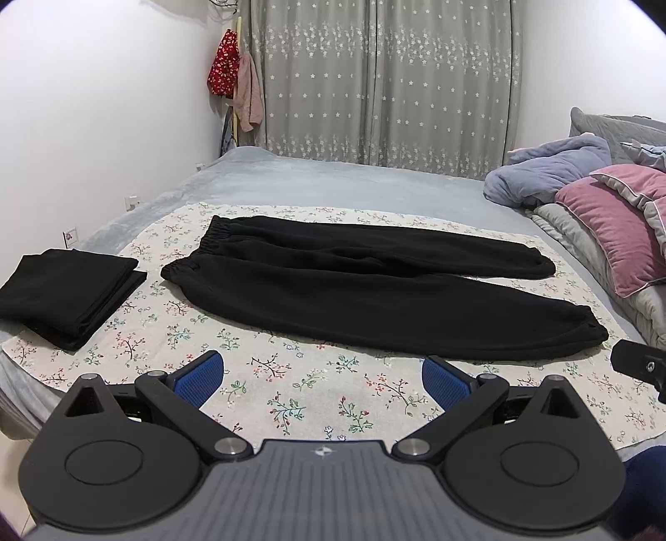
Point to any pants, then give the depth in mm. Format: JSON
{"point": [358, 287], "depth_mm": 502}
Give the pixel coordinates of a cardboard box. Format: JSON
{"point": null}
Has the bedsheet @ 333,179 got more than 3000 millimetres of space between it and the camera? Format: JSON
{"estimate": false}
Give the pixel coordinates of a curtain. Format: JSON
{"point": [374, 79]}
